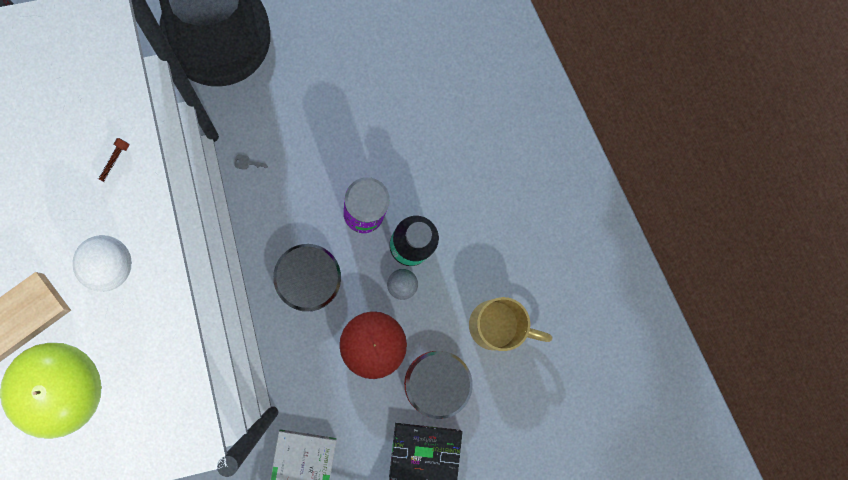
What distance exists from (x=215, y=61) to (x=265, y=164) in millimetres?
149

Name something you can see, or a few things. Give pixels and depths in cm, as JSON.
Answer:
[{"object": "bottle", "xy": [414, 240], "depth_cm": 118.0}, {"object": "bolt", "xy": [114, 157], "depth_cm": 72.7}]

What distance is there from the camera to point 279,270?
4.125ft

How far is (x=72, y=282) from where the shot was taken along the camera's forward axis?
28.40 inches

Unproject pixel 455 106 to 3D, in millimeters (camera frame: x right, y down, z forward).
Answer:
(42, -178, 1335)

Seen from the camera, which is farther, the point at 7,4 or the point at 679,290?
the point at 679,290

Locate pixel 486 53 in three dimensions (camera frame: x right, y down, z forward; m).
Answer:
(0.084, -0.250, 1.346)

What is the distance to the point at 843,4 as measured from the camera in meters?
2.332

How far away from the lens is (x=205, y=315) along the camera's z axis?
90.6cm

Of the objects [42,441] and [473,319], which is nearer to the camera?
[42,441]

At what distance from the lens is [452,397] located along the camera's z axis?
126.1 centimetres

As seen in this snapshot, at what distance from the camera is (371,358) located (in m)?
1.216

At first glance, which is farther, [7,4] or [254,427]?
[7,4]

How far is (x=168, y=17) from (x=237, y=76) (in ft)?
0.447

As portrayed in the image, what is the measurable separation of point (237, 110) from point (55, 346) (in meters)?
0.677

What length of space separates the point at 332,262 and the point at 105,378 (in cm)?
56.3

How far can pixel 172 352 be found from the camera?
0.723m

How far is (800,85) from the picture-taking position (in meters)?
2.302
